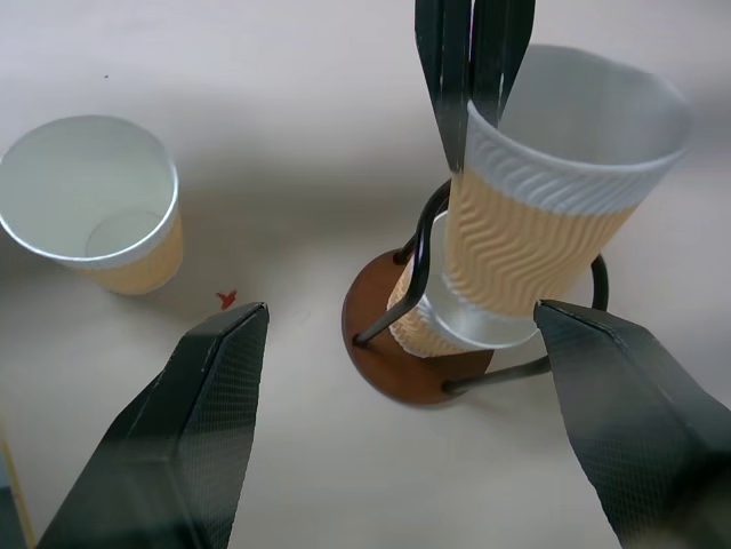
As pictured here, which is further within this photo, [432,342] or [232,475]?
[432,342]

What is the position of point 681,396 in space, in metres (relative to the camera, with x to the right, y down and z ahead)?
(0.046, 0.017, 0.064)

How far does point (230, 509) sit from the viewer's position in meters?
0.073

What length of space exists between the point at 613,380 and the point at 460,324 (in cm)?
13.3

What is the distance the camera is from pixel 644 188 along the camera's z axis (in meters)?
0.134

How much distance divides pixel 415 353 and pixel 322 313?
64 mm

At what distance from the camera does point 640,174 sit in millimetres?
126

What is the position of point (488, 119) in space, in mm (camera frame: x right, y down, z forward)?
(39, -46, 135)

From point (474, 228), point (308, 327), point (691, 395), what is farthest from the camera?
point (308, 327)

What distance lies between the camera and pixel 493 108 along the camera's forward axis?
0.133 m

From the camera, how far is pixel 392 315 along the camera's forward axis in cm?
22.5

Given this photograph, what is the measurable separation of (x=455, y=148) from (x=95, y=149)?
0.616 feet

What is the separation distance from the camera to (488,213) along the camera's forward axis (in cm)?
14.8

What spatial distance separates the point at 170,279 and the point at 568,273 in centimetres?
22.4

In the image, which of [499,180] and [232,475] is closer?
[232,475]

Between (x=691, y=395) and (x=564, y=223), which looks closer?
(x=691, y=395)

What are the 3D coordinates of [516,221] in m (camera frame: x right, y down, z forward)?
(0.050, -0.017, 0.143)

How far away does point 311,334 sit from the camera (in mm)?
284

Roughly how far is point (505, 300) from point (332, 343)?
0.445 ft

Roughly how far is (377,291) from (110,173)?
171 millimetres

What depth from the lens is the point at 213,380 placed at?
68 millimetres

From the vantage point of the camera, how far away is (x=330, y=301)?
29.4 centimetres

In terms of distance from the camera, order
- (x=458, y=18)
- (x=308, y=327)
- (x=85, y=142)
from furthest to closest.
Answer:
1. (x=308, y=327)
2. (x=85, y=142)
3. (x=458, y=18)
